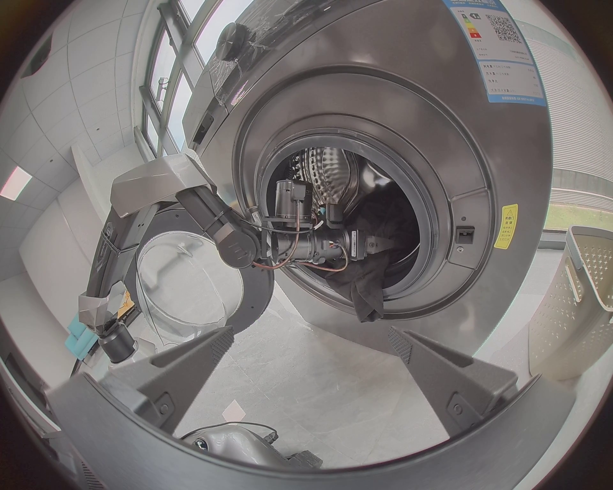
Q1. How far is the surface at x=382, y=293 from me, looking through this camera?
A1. Approximately 28.9 centimeters.

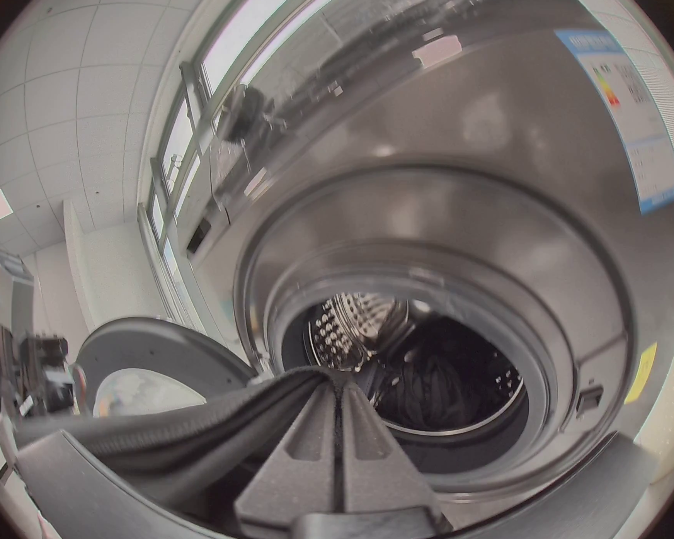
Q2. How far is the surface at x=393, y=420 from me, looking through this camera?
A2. Approximately 29.3 centimeters.

